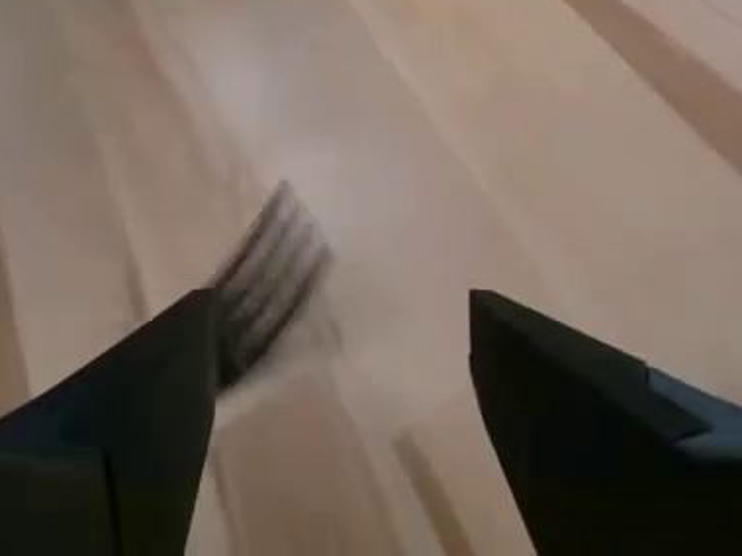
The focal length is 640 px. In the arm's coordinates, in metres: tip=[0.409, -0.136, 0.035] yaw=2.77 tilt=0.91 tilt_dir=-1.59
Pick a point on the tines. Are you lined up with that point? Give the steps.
Tines: at (277, 286)
Spot straight below the gripper: (410, 367)
Offset right in the image ~ -0.033 m
Offset up in the image ~ 0.024 m
Image right, in the arm's axes = (cos(yaw), sin(yaw)) = (cos(2.77), sin(2.77)) = (-0.932, 0.363)
Image up, in the arm's axes = (-sin(yaw), cos(yaw)) = (-0.363, -0.932)
Move = offset right * image right + offset up * image up = -0.033 * (-0.932, 0.363) + 0.024 * (-0.363, -0.932) = (0.022, -0.034) m
Goal = tip + move = (0.409, -0.136) + (0.022, -0.034) = (0.431, -0.170) m
Distance to move = sqrt(0.022**2 + (-0.034)**2) = 0.040 m
Lined up (within 0.02 m)? 0.040 >= 0.02, so no
